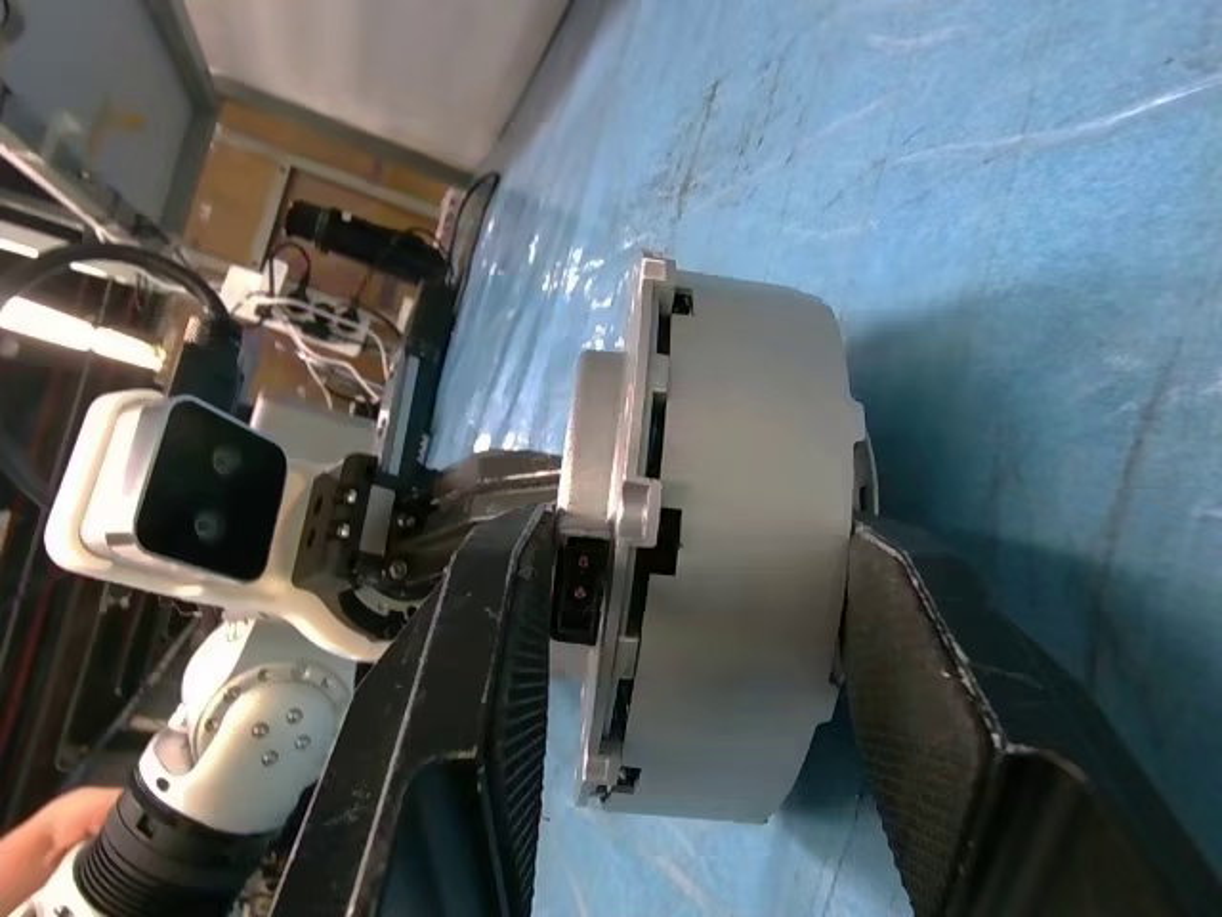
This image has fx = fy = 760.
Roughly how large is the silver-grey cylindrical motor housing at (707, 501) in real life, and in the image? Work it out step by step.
Physical size ≈ 8.7 cm
Edges: (673, 816), (732, 280)
Size in the image = √((732 − 673)² + (816 − 280)²) = 539 px
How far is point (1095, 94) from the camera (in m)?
0.12
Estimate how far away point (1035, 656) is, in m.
0.07
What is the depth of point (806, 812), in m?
0.13
